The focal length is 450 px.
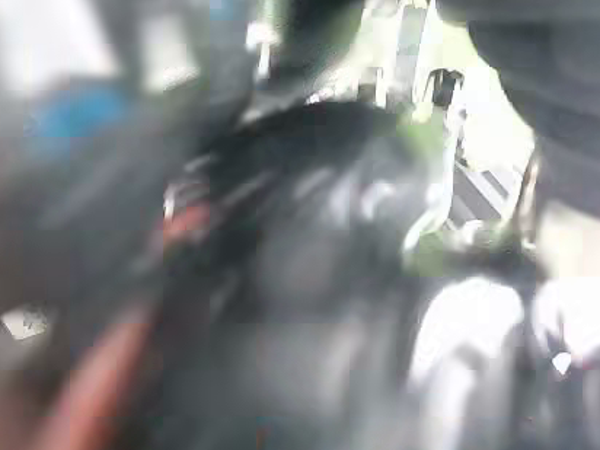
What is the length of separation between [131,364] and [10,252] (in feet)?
0.133

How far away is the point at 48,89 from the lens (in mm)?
83

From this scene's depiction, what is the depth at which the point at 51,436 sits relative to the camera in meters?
0.087

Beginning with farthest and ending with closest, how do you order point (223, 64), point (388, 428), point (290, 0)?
point (290, 0), point (223, 64), point (388, 428)

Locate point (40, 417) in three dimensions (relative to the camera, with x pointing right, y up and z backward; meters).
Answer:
(-0.047, -0.035, -0.090)

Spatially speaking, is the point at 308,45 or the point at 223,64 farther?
the point at 308,45

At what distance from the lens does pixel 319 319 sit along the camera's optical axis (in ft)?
0.220

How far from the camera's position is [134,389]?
0.072 meters

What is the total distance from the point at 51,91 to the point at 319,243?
0.052 metres

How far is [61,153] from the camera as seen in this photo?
0.088 meters

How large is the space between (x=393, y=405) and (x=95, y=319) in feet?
0.153

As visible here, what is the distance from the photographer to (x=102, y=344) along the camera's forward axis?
0.232 ft

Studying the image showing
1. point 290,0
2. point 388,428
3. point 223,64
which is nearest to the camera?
point 388,428

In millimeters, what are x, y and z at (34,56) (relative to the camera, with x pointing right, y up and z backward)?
(-41, 26, -78)

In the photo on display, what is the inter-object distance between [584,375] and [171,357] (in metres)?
0.058

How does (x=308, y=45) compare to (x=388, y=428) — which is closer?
(x=388, y=428)

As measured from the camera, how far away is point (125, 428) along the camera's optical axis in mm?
86

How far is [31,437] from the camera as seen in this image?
0.088 meters

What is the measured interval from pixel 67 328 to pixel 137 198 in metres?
0.022

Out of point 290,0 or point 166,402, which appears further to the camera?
point 290,0

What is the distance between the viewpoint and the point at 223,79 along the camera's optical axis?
0.267 ft

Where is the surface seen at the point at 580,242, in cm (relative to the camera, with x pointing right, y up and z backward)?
(5.2, -0.3, -7.9)

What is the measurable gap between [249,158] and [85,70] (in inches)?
1.22
